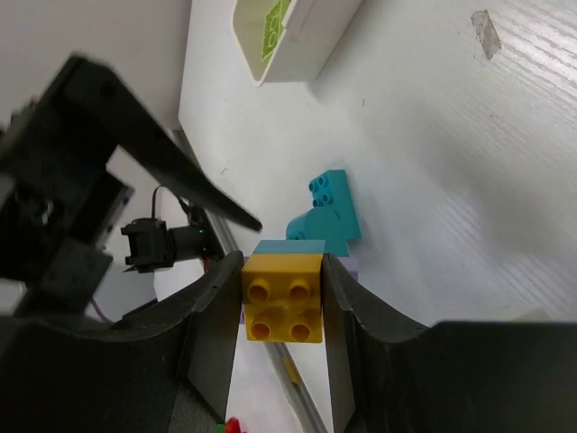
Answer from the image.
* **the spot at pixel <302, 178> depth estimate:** 0.381 metres
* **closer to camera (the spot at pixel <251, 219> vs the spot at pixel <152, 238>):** the spot at pixel <251, 219>
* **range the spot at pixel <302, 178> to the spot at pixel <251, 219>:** 0.177 metres
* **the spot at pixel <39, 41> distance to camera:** 0.571 metres
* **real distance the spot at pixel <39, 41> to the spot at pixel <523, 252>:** 0.729 metres
